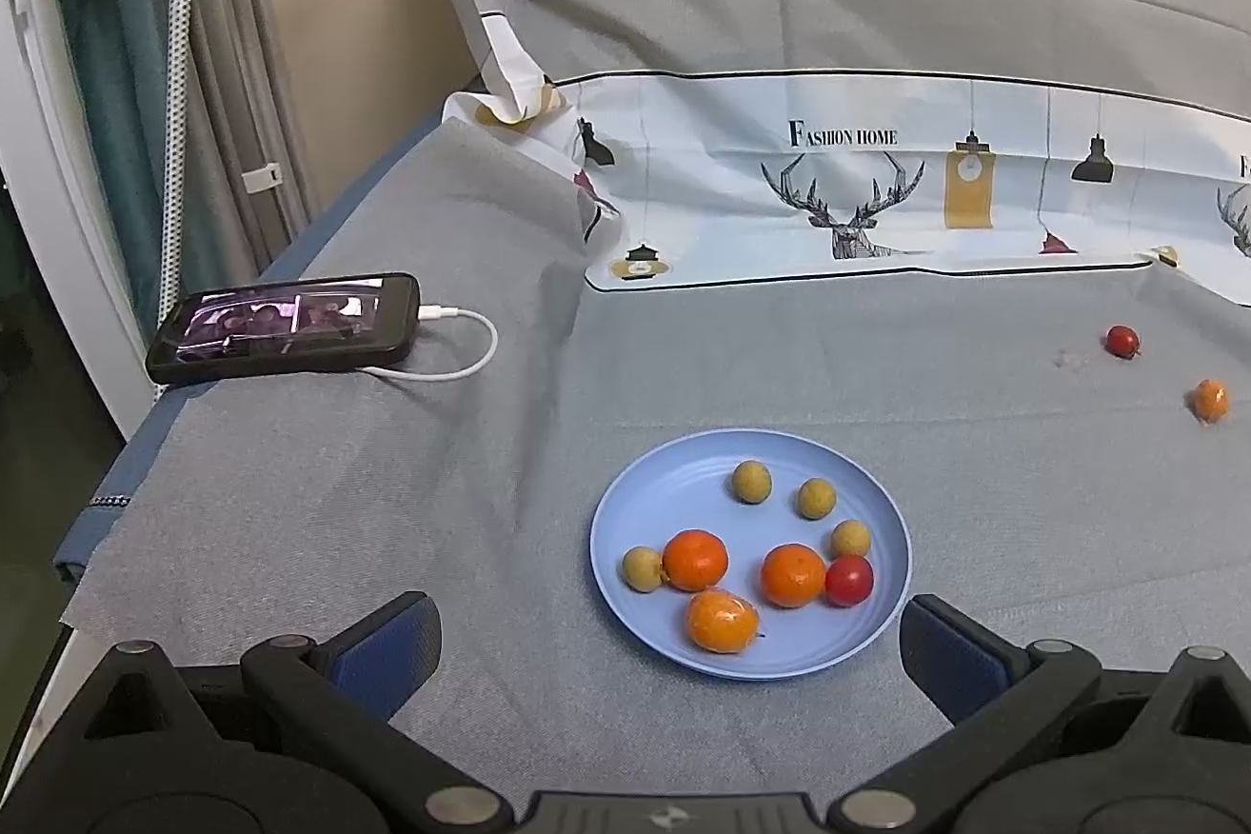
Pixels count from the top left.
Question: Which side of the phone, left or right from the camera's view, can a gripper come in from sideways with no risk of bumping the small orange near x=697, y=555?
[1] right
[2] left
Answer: [2]

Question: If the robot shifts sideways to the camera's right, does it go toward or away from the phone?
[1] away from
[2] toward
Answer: [1]

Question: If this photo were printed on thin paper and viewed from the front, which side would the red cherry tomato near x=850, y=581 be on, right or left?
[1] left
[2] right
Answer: [2]

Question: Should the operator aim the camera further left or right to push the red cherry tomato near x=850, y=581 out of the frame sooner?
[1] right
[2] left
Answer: [2]

